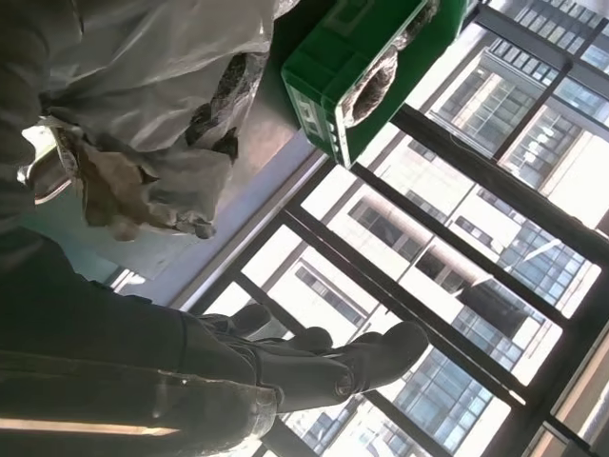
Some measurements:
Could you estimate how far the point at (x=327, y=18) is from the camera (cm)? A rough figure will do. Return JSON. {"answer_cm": 63}
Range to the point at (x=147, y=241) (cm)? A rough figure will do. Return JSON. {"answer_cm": 64}
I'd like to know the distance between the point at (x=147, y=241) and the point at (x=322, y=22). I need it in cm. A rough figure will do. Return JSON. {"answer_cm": 43}
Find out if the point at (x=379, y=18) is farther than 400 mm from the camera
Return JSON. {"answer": true}
